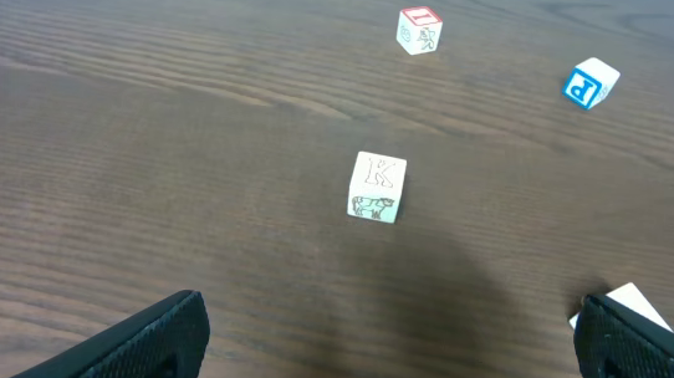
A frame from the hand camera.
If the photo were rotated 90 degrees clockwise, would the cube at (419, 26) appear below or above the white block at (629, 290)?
above
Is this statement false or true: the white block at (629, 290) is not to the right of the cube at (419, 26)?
false
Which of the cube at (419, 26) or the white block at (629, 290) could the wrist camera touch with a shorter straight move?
the white block
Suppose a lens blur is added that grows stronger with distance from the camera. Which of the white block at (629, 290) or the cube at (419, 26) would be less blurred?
the white block
